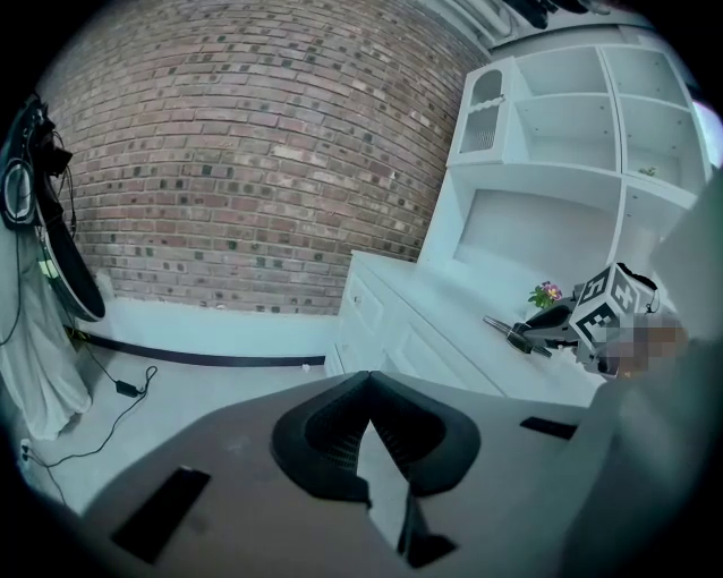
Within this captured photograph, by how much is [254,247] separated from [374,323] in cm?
59.1

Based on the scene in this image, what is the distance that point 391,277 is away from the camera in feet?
1.540

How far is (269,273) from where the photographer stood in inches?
28.73

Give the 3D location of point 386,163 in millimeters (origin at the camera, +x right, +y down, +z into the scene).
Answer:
(116, -584, 690)

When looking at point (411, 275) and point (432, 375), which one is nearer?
point (432, 375)

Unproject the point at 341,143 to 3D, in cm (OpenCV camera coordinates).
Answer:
(-8.6, -61.0, 58.9)

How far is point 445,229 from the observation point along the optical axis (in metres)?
0.801

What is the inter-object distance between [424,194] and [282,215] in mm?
719

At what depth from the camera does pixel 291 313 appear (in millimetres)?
857

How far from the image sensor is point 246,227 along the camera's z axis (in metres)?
0.609

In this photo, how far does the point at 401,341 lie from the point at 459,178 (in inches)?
32.98

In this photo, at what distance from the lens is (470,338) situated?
246 millimetres

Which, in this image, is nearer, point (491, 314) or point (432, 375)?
point (432, 375)

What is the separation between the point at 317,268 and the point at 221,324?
0.572 m

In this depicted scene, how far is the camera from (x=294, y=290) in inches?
31.85

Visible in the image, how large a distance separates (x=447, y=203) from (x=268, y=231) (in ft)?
2.733

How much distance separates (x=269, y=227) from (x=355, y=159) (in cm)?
46.9

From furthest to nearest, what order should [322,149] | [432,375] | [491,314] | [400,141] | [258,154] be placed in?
[400,141] → [322,149] → [258,154] → [491,314] → [432,375]

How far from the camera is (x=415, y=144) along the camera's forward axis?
2.237 feet

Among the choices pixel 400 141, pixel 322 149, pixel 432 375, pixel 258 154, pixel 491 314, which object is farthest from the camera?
pixel 400 141

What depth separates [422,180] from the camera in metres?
0.785

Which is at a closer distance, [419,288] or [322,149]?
[419,288]

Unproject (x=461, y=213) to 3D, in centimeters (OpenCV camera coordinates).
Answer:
(53.4, -40.4, 79.4)
